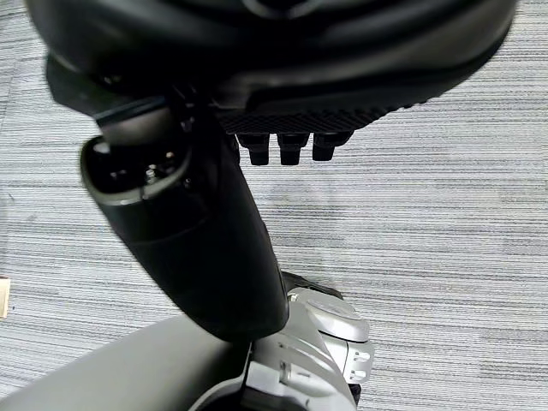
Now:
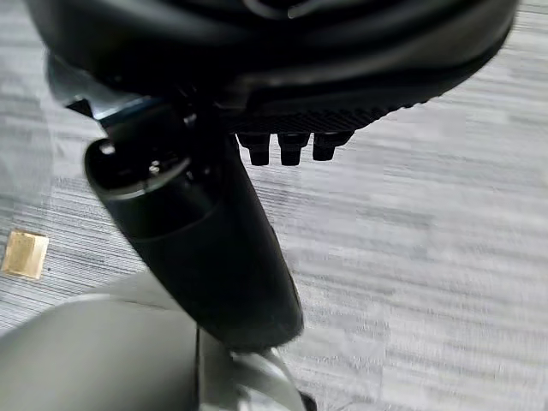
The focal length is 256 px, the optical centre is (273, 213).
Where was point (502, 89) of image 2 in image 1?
hidden
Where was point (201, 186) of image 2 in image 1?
on the gripper
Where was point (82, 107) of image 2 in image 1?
on the gripper
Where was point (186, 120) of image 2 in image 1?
on the gripper
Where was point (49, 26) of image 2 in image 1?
on the gripper
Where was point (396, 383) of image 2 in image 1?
hidden
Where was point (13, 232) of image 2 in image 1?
out of view
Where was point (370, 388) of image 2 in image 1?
hidden
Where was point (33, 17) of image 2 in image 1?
on the gripper
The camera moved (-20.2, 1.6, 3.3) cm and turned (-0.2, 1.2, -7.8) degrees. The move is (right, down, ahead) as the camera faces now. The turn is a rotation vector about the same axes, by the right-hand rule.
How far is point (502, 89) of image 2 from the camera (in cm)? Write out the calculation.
In image 1: hidden, so can't triangulate
Estimated depth ~ 61.4 cm
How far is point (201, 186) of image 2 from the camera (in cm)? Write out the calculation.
In image 1: it moves with the camera, so can't triangulate
Estimated depth ~ 5.4 cm
